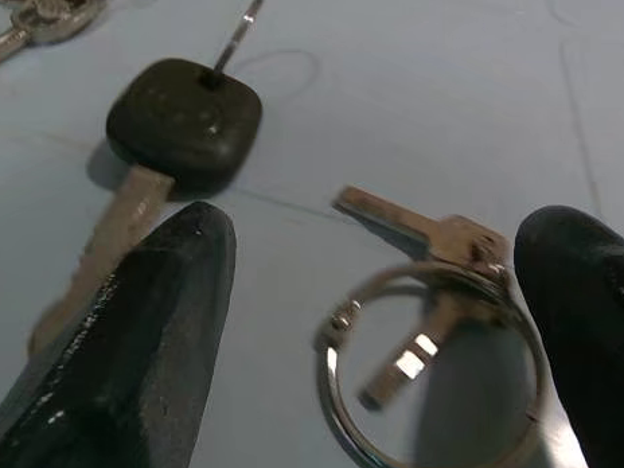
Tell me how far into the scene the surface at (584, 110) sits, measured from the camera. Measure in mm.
151 millimetres

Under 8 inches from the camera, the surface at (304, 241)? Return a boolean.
true

